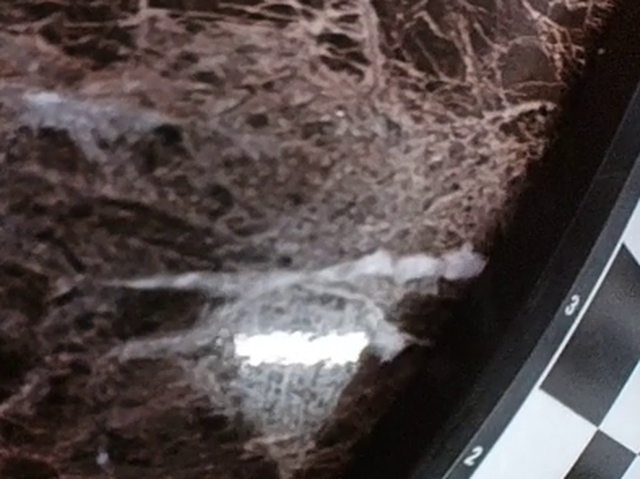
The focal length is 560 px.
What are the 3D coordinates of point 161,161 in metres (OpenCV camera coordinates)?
(-0.021, -0.010, 0.072)

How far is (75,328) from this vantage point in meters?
0.073

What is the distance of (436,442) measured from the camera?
93 mm

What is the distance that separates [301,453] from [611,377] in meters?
0.068

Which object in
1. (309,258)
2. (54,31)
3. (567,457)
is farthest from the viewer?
(567,457)

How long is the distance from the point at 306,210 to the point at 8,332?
47mm

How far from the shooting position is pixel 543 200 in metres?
0.099

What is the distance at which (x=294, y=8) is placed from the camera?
2.92 inches

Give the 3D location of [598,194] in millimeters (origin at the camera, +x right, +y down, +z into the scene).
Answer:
(51, -8, 93)

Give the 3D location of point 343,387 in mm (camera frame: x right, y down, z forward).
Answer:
(4, 26, 96)

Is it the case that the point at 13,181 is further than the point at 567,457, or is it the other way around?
the point at 567,457

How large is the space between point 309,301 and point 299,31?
0.135ft

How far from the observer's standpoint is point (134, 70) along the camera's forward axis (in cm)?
6.7

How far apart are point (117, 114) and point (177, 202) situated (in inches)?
0.58

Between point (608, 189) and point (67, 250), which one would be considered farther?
point (608, 189)

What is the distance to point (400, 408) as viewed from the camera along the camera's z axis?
0.101m

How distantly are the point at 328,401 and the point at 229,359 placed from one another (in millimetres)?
21

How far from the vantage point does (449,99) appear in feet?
0.292

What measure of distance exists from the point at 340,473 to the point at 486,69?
79 millimetres

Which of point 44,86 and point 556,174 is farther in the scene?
point 556,174

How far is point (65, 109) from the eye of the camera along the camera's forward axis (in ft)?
0.212

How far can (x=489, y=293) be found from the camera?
9.9 cm

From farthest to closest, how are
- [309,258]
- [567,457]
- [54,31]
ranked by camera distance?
[567,457] > [309,258] > [54,31]
